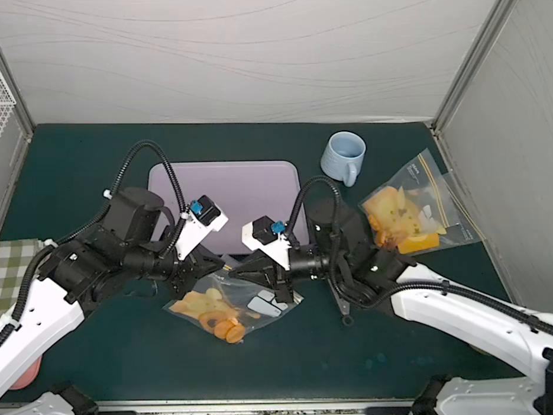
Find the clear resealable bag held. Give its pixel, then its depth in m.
(439, 217), 0.853 m
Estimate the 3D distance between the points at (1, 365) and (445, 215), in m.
0.79
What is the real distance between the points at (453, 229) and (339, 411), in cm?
48.0
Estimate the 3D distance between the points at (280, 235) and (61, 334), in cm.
32.0
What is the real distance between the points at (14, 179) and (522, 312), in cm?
112.9
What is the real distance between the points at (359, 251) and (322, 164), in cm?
53.6
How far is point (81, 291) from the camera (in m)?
0.49
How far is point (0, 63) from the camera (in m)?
1.08
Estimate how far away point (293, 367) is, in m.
0.83
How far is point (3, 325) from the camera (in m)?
0.45
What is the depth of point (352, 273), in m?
0.62
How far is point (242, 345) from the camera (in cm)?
86.5
